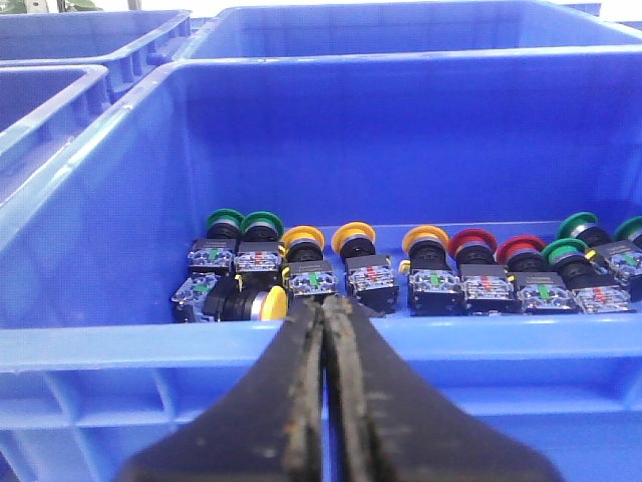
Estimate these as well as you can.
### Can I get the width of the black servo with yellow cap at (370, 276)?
About 37 mm.

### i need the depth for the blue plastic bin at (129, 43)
About 470 mm.

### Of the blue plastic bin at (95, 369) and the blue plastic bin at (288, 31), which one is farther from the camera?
The blue plastic bin at (288, 31).

